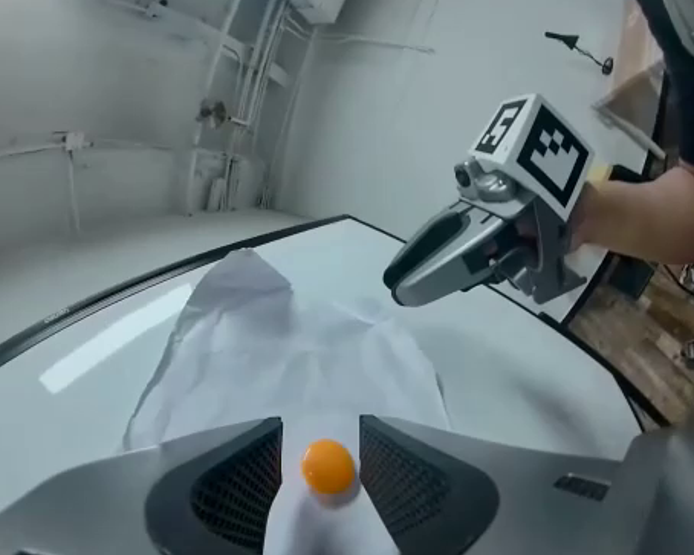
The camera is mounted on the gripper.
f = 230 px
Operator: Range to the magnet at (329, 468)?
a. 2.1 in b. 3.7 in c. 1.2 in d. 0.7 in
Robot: b
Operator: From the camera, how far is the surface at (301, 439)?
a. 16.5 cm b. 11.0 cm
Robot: b
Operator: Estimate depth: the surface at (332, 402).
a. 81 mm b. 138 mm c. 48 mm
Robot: b
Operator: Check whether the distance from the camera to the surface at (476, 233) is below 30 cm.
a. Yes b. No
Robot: a
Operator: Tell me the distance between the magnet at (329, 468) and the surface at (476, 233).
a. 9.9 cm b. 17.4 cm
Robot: b
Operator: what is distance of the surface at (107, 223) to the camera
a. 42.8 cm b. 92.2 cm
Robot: b
